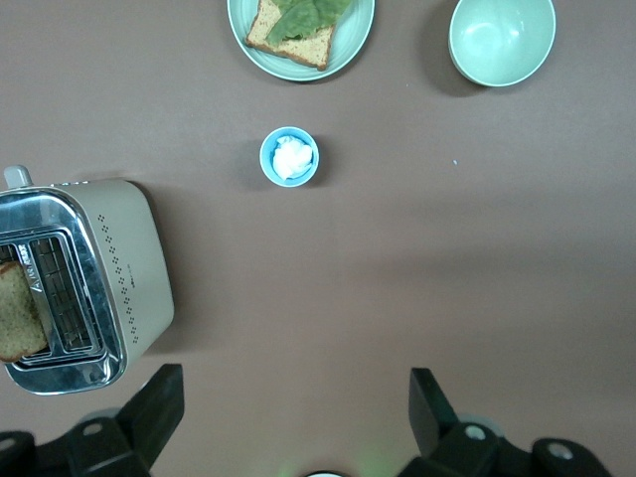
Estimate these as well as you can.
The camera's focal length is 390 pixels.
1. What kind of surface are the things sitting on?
They are on a plain, smooth grey-brown surface.
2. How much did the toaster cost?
Can't tell from the photo.
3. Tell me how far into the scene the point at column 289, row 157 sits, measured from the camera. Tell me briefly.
Estimated at 536 millimetres.
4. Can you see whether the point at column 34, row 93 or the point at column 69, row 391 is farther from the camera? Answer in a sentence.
The point at column 34, row 93 is further.
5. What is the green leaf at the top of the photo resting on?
It is resting on a slice of bread on a plate.
